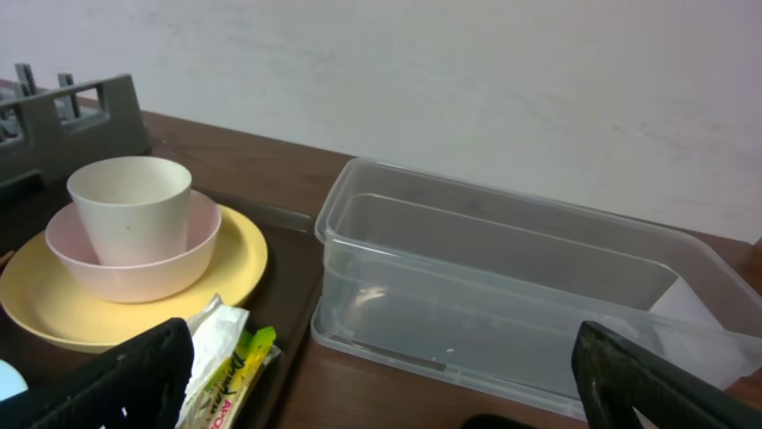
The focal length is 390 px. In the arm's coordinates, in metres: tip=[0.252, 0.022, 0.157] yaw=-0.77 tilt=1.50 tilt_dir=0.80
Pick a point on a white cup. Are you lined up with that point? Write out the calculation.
White cup: at (132, 206)
Going straight down, the gripper lands: below the picture
Gap right in the picture ≈ -0.153 m
Gap up in the picture ≈ 0.151 m
Picture right, in the arm's axes = (cos(yaw), sin(yaw)) = (cos(-0.77), sin(-0.77)) = (0.718, -0.696)
Picture up, in the arm's axes = (-sin(yaw), cos(yaw)) = (0.696, 0.718)
Move = gap right * picture right + gap up * picture up = -0.153 * (0.718, -0.696) + 0.151 * (0.696, 0.718) = (-0.005, 0.215) m
Goal = tip + move = (0.252, 0.022) + (-0.005, 0.215) = (0.247, 0.237) m
Length of the move = sqrt((-0.005)^2 + 0.215^2) = 0.215 m
Lined up (within 0.02 m)? 0.215 >= 0.02, so no
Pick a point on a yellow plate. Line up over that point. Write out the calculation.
Yellow plate: at (244, 265)
Going straight down, the gripper lands: below the picture
Gap right in the picture ≈ -0.102 m
Gap up in the picture ≈ 0.210 m
Picture right, in the arm's axes = (cos(yaw), sin(yaw)) = (cos(-0.77), sin(-0.77)) = (0.718, -0.696)
Picture up, in the arm's axes = (-sin(yaw), cos(yaw)) = (0.696, 0.718)
Move = gap right * picture right + gap up * picture up = -0.102 * (0.718, -0.696) + 0.210 * (0.696, 0.718) = (0.073, 0.222) m
Goal = tip + move = (0.252, 0.022) + (0.073, 0.222) = (0.325, 0.244) m
Length of the move = sqrt(0.073^2 + 0.222^2) = 0.234 m
Already lined up (within 0.02 m)? 0.234 >= 0.02, so no
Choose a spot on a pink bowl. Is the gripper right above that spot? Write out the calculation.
Pink bowl: at (135, 273)
Going straight down, the gripper lands: below the picture
Gap right in the picture ≈ -0.155 m
Gap up in the picture ≈ 0.142 m
Picture right, in the arm's axes = (cos(yaw), sin(yaw)) = (cos(-0.77), sin(-0.77)) = (0.718, -0.696)
Picture up, in the arm's axes = (-sin(yaw), cos(yaw)) = (0.696, 0.718)
Move = gap right * picture right + gap up * picture up = -0.155 * (0.718, -0.696) + 0.142 * (0.696, 0.718) = (-0.012, 0.210) m
Goal = tip + move = (0.252, 0.022) + (-0.012, 0.210) = (0.240, 0.232) m
Length of the move = sqrt((-0.012)^2 + 0.210^2) = 0.210 m
Lined up (within 0.02 m)? 0.210 >= 0.02, so no
